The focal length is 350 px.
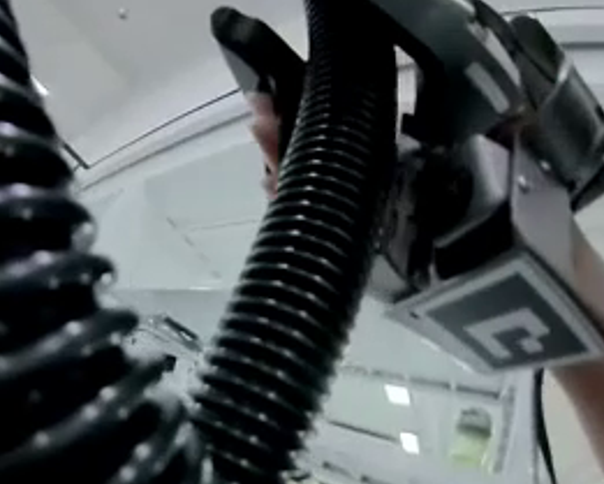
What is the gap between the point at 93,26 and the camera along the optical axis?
16.092ft

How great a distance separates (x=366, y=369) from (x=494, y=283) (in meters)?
1.485

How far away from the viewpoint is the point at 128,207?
2244mm

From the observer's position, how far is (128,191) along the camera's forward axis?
2306mm

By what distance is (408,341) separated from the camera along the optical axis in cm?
118.0

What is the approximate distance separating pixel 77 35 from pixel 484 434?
717.4 cm

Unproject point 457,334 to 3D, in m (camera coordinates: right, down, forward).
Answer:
(0.068, 0.036, 0.152)

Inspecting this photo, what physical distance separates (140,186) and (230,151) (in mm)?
846

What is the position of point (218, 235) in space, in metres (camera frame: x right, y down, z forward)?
(-0.691, -0.074, 2.985)

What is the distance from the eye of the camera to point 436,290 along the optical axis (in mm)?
143

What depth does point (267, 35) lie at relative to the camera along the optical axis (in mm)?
170

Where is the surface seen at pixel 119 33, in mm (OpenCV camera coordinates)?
(-2520, -3440, 4902)

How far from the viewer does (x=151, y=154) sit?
2.476 metres

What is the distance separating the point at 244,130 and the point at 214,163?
0.264 meters

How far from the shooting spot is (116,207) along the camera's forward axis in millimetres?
2209

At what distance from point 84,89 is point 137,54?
1701 mm

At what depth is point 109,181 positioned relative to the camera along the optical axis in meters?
2.733
